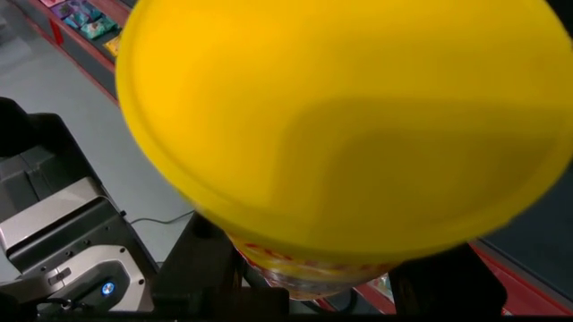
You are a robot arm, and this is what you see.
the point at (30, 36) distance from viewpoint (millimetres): 1906
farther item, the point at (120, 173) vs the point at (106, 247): point at (120, 173)
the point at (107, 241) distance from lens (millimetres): 446
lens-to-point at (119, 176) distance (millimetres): 1411
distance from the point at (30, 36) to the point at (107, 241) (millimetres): 2213
